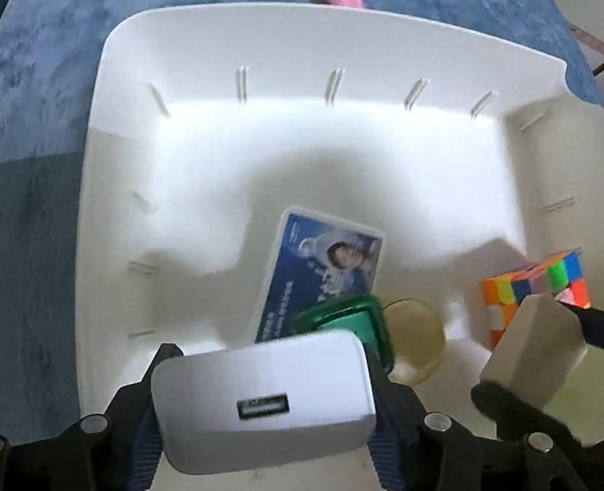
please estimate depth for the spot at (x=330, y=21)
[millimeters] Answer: 163 millimeters
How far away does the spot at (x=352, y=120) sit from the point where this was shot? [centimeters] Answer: 23.8 centimeters
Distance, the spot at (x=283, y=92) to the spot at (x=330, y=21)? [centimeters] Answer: 7.0 centimeters
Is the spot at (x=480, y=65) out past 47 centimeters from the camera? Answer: no
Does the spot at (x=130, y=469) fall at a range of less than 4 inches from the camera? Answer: yes
